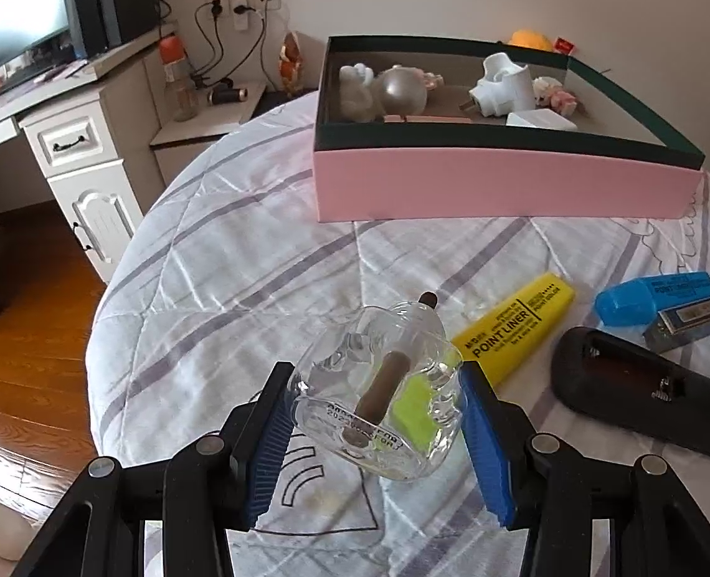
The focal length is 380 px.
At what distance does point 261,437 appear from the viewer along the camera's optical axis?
8.1 cm

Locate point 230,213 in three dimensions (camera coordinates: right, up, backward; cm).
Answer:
(-7.5, 4.4, -21.9)

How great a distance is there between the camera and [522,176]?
0.20 meters

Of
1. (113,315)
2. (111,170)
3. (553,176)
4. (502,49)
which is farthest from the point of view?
(111,170)

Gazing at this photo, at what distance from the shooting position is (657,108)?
3.982ft

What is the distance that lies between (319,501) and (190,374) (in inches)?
2.91

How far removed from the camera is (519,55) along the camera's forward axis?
1.098 ft

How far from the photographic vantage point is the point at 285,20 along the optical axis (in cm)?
101.8

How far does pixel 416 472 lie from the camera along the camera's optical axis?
0.10 meters

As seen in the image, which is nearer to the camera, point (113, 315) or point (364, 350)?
point (364, 350)

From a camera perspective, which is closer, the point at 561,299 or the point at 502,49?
the point at 561,299

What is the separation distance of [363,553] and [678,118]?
84.12 inches

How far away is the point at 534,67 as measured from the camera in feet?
1.12

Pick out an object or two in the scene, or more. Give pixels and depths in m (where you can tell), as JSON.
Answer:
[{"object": "monitor", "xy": [25, 24]}, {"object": "yellow highlighter", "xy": [520, 326], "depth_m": 0.148}, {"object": "black case", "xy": [663, 399], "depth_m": 0.119}, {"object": "small metal harmonica", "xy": [691, 320], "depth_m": 0.138}, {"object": "clear glass bottle", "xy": [383, 386]}, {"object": "pink box", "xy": [507, 183], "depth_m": 0.199}]

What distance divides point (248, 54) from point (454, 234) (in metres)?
1.23

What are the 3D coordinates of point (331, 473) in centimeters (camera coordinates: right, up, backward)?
(-0.9, -6.4, -12.3)

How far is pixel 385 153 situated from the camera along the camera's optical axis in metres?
0.18

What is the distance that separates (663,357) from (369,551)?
0.488 feet
